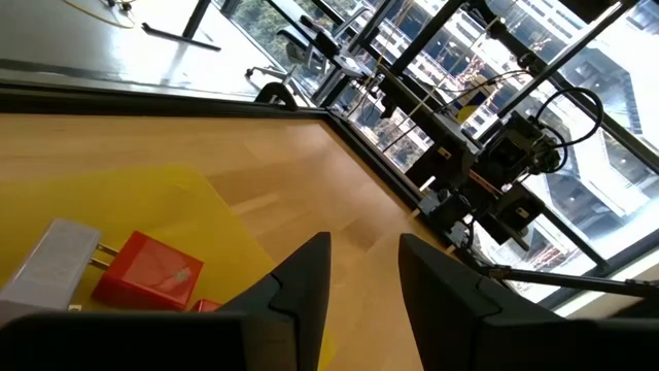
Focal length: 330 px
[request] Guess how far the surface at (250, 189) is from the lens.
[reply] 41.7 cm
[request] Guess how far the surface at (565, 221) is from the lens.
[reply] 329.8 cm
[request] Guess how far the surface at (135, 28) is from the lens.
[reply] 238.0 cm
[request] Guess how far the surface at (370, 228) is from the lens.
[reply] 55.4 cm
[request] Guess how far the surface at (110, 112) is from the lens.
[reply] 34.5 cm
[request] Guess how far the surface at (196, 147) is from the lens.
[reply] 40.3 cm
